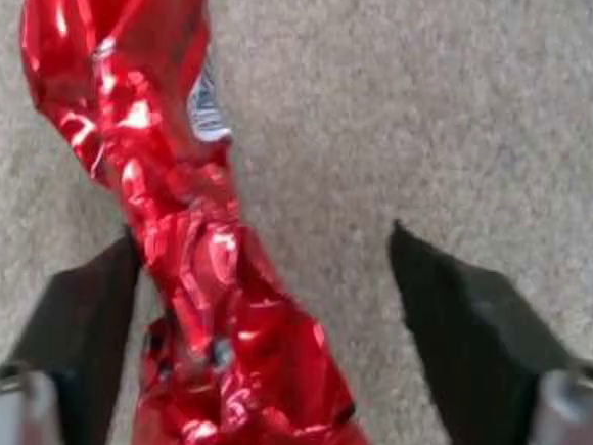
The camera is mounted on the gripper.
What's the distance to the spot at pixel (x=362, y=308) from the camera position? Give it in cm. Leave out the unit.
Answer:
14.4
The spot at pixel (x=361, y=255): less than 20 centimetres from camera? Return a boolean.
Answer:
True
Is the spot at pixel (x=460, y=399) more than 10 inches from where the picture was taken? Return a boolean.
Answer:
False
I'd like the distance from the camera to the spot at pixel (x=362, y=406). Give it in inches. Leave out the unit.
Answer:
5.6
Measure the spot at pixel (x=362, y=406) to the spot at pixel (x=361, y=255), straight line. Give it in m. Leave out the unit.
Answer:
0.032
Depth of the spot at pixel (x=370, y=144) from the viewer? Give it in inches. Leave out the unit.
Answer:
5.7
